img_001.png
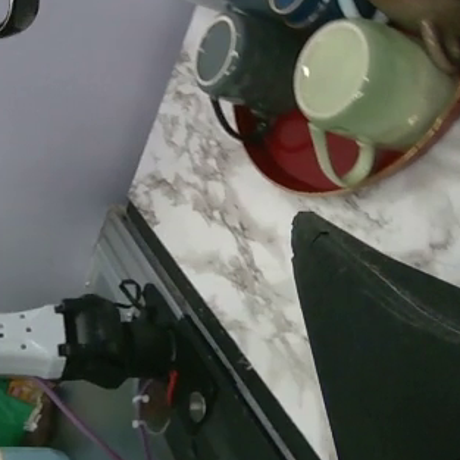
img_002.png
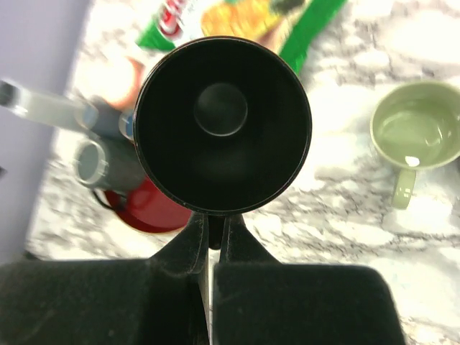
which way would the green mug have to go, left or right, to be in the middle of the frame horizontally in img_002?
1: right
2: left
2
